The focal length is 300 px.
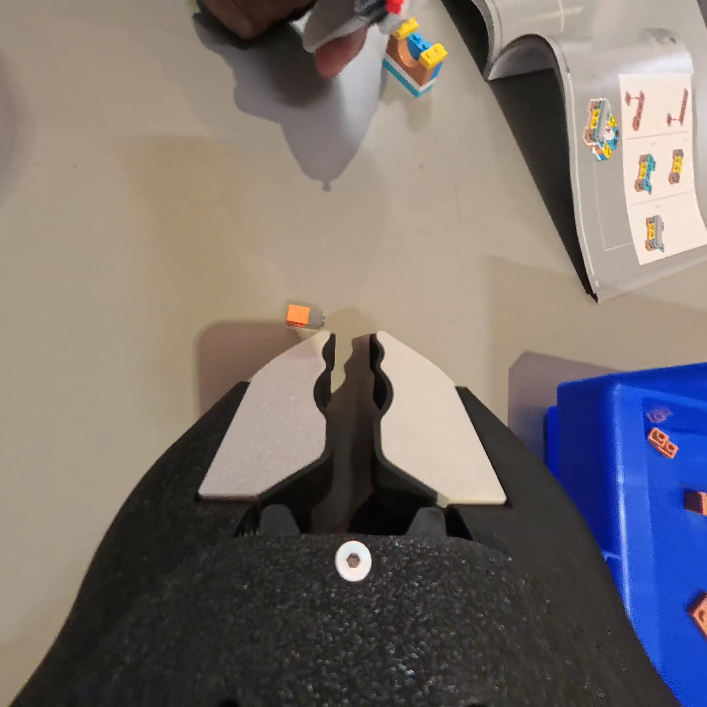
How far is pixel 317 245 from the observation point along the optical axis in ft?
0.519

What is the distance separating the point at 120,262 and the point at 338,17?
0.445 feet

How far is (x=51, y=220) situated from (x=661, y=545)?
0.343 m

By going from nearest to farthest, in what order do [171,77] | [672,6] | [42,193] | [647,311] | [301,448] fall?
[301,448], [42,193], [171,77], [647,311], [672,6]

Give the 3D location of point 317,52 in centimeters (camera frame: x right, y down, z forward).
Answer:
(-1.6, -12.9, 12.7)

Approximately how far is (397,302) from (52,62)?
0.694ft

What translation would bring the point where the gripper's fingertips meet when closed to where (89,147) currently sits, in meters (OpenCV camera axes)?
(-0.129, -0.093, 0.000)

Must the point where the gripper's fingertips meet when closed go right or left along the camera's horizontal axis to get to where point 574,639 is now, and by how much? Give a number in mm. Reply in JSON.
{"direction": "right", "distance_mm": 32}

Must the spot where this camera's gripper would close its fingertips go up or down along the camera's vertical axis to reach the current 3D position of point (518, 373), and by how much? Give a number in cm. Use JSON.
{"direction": "down", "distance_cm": 1.9}

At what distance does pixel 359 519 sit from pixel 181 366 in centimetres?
10.7

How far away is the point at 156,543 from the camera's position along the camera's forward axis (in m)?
0.055

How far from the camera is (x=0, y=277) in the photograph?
127 mm

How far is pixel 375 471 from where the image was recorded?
0.245 ft

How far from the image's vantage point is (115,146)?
14.7 cm

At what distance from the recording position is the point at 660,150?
19.6 cm

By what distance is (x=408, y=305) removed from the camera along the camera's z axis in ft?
0.530

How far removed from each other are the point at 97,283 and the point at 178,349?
4.7 centimetres

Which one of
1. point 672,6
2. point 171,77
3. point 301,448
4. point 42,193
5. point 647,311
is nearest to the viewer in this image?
point 301,448

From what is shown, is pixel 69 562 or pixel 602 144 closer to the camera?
pixel 69 562

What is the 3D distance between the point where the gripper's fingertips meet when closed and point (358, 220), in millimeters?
70

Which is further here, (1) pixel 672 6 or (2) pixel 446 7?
(1) pixel 672 6

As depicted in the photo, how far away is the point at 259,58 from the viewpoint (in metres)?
0.173

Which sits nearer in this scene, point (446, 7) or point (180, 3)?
point (180, 3)

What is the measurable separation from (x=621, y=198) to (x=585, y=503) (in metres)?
0.191

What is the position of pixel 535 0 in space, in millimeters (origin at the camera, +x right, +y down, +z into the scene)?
(119, -230, 194)

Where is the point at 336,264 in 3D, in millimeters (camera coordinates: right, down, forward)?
(-9, -47, 158)

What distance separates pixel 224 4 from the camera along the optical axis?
14.5 cm
